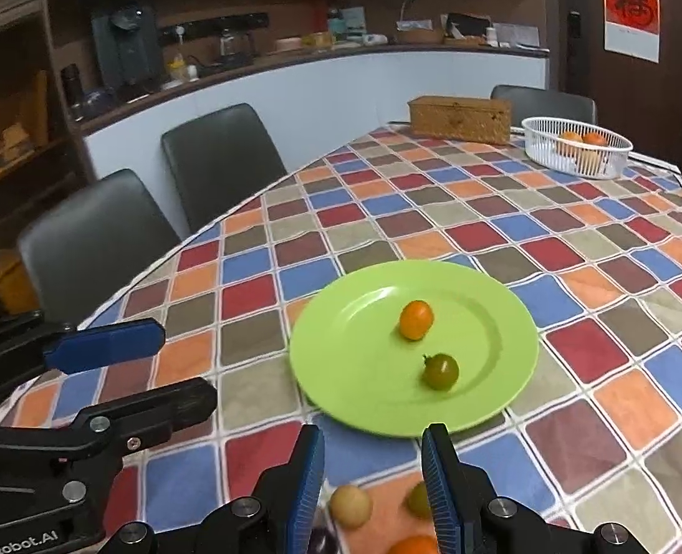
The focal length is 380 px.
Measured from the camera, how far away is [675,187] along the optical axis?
61.5cm

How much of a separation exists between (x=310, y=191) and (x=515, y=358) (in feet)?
1.687

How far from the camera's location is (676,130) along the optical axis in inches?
58.34

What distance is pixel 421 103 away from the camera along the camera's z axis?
0.898m

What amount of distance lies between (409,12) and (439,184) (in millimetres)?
1843

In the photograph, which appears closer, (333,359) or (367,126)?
(333,359)

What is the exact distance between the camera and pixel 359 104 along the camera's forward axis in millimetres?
1846

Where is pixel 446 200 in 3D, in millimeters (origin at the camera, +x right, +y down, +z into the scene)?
(167, -126, 596)

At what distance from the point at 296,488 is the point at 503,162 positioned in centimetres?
79.8

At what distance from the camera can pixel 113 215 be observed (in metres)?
0.823

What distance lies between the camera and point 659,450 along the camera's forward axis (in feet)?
0.658

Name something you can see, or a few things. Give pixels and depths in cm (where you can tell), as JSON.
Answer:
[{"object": "green fruit", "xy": [419, 499]}, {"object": "wicker box", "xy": [459, 117], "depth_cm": 86.5}, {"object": "white basket", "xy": [578, 147], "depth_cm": 61.0}, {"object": "green plate", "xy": [355, 382], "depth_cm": 30.7}, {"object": "green tomato", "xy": [441, 371], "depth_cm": 28.1}, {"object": "dark plum", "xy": [321, 546], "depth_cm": 18.8}]

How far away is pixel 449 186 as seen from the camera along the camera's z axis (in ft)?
2.116

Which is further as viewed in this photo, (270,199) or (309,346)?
(270,199)

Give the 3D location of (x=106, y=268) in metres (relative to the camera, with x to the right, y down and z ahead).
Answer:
(-0.563, -0.038, 0.801)

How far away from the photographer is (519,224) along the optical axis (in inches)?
20.09

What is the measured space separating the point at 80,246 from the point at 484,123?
3.299ft

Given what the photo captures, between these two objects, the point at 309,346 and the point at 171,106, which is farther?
the point at 171,106
